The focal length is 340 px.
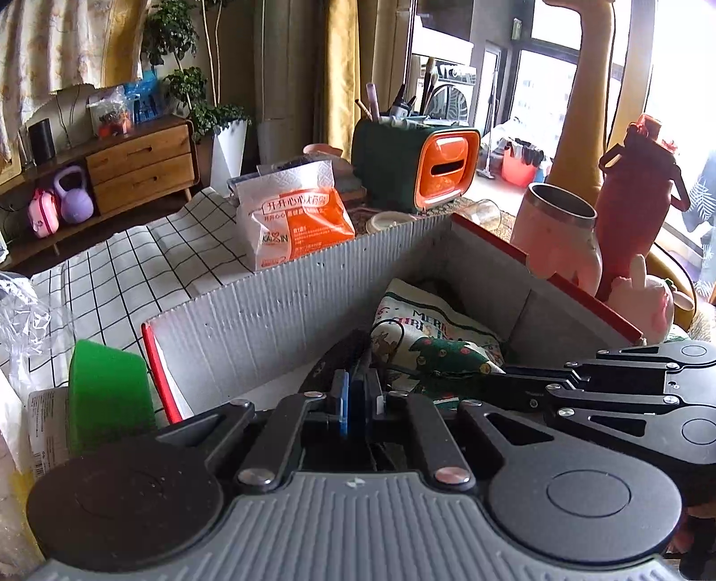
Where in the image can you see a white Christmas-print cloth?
(430,331)

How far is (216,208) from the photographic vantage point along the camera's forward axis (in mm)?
461

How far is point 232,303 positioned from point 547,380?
0.604 feet

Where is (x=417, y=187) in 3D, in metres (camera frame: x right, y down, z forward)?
(0.087, -0.152, 0.449)

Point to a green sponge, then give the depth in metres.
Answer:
(108, 393), 0.183 metres

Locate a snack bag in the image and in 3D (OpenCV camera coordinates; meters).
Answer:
(296, 219), at (-0.063, -0.082, 0.348)

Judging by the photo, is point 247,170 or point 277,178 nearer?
point 277,178

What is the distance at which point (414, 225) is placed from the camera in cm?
27.2

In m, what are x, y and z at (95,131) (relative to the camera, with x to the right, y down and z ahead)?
(-1.200, -0.762, 1.053)

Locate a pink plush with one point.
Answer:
[645, 300]

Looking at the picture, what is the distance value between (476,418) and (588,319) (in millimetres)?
194

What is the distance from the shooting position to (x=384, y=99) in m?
1.416

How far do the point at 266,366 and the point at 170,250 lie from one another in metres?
0.257

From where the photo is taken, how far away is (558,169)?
79.5 cm

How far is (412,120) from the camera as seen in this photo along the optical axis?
1.463 feet

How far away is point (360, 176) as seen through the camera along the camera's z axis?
0.505 meters

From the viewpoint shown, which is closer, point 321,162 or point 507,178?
point 321,162

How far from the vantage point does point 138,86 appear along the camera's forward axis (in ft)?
3.557

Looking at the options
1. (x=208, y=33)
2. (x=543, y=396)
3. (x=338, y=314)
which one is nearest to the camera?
(x=543, y=396)

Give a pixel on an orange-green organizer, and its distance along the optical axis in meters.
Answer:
[416,166], 0.426 meters

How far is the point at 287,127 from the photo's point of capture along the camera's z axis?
4.850 feet

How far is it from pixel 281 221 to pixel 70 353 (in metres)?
0.278

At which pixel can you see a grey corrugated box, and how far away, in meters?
(287, 313), 0.235 meters
